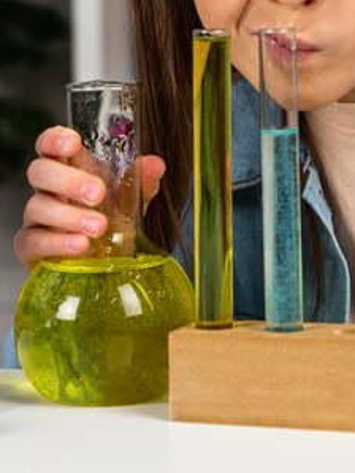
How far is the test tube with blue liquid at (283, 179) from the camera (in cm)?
75.1
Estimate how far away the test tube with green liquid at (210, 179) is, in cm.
75.7
